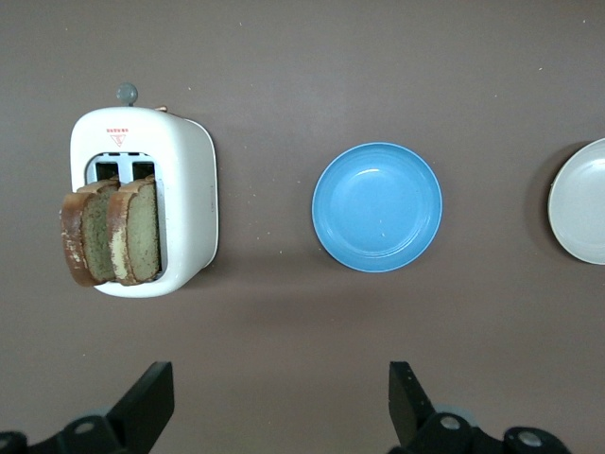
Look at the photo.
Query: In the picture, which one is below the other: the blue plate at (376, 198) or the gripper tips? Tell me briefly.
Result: The gripper tips appear below the blue plate at (376, 198) in the picture.
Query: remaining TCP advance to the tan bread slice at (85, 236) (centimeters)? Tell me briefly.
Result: 19.9 cm or so.
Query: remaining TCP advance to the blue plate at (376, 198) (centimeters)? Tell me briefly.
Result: 41.6 cm or so.
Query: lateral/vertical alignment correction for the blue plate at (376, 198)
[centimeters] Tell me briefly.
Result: Adjust 12.0 cm right and 7.7 cm up.
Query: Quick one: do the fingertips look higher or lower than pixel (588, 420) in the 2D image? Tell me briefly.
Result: The fingertips are higher in the 2D image.
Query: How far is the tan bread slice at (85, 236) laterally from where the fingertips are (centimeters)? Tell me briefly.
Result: Approximately 20.8 cm left.
